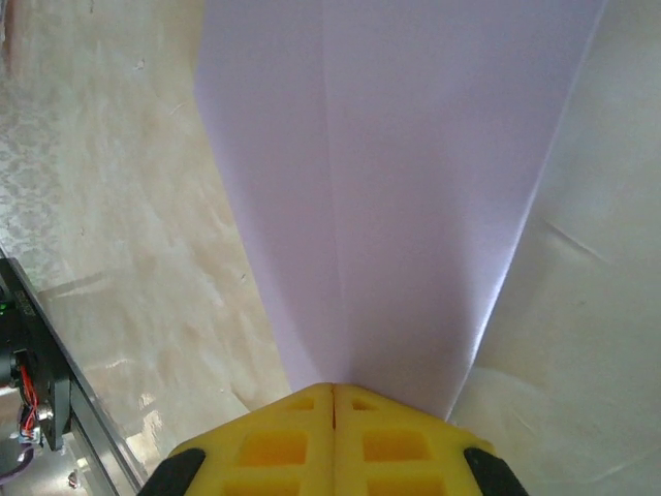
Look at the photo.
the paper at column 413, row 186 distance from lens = 3.1 in
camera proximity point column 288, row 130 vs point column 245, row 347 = Point column 288, row 130
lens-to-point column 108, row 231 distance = 7.5 in
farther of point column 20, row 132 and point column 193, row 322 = Point column 20, row 132
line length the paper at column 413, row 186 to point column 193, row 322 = 3.9 in
